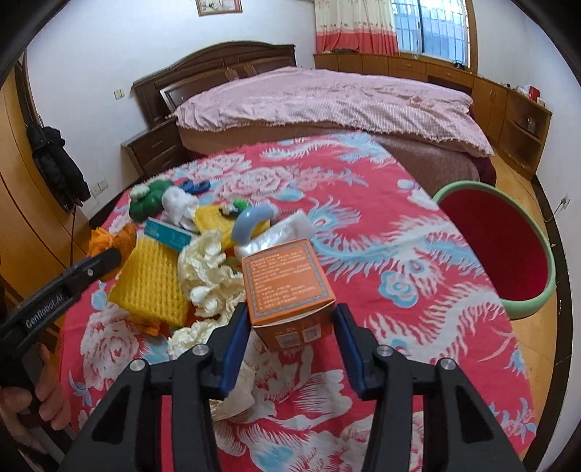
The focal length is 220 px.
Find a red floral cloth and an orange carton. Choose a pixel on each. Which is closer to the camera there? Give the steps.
Red floral cloth: at (408, 276), depth ≈ 17.7 cm
Orange carton: at (289, 294), depth ≈ 11.1 cm
Comparison: 11.1 < 17.7
Closer: orange carton
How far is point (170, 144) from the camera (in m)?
1.414
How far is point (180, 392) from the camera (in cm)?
5.2
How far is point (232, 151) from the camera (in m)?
0.414
